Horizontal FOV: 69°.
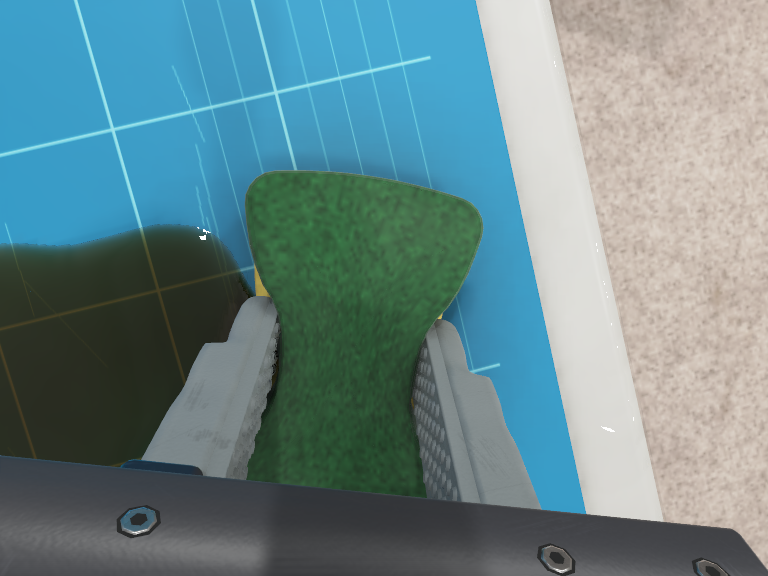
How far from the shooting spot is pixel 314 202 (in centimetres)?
14.3

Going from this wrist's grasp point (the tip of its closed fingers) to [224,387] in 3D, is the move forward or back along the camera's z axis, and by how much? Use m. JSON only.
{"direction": "back", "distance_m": 0.050}

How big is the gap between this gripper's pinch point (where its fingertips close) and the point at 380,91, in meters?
0.08

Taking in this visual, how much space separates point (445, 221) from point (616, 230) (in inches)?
35.17

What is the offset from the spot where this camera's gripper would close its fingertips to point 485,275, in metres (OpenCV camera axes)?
(0.043, -0.019, 0.018)

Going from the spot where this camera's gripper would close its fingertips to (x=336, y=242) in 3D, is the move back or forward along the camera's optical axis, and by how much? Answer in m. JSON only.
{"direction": "back", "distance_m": 0.018}

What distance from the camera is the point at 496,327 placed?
0.599ft

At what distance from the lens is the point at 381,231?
0.478 ft

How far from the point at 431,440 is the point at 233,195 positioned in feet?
0.32

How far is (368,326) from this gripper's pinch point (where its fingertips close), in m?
0.02

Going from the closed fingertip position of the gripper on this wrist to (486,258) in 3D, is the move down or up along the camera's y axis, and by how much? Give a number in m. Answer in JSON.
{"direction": "up", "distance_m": 0.024}

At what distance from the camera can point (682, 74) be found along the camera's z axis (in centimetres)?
93.8

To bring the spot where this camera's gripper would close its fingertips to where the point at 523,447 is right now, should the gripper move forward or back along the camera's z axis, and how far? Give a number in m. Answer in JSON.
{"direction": "forward", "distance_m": 0.024}

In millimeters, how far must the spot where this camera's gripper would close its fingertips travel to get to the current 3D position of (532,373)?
65

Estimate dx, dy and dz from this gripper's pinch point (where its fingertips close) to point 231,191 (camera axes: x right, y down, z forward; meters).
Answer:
(-0.037, -0.044, 0.009)

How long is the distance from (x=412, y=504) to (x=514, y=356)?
0.383ft

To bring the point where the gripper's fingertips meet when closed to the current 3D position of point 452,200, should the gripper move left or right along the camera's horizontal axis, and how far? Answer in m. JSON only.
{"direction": "right", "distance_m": 0.028}

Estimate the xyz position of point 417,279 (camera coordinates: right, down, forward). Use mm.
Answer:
(9, -2, 146)

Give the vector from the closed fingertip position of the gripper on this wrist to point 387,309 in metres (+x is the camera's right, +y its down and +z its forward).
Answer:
(0.011, -0.009, -0.016)

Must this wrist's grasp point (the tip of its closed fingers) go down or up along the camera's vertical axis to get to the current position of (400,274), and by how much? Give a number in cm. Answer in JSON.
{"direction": "up", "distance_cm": 1.8}
